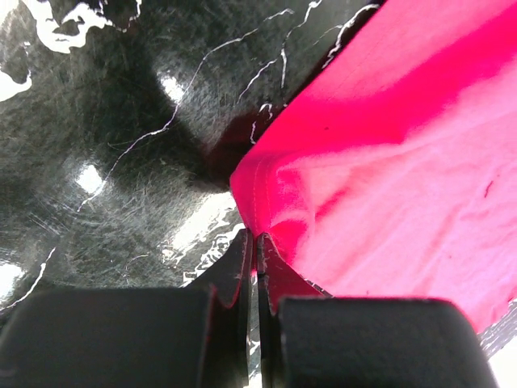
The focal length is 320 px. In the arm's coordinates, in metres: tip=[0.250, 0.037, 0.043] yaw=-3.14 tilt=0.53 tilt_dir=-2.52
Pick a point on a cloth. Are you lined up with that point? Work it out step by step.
Cloth: at (388, 162)
Going straight down, the gripper lands at: (253, 235)
Offset right in the image ~ 0.115 m
Offset up in the image ~ 0.002 m
Image right, in the arm's axes = (cos(yaw), sin(yaw)) = (cos(-3.14), sin(-3.14)) = (-1.000, -0.002)
Image up, in the arm's axes = (-sin(yaw), cos(yaw)) = (0.002, -1.000)
Move = offset right * image right + offset up * image up = 0.115 * (-1.000, -0.002) + 0.002 * (0.002, -1.000) = (-0.115, -0.002) m
Target = tip + move = (0.250, 0.037) + (-0.115, -0.002) = (0.135, 0.035) m
Distance to move = sqrt((-0.115)**2 + (-0.002)**2) = 0.115 m
Lined up (within 0.02 m)? 0.115 >= 0.02, so no
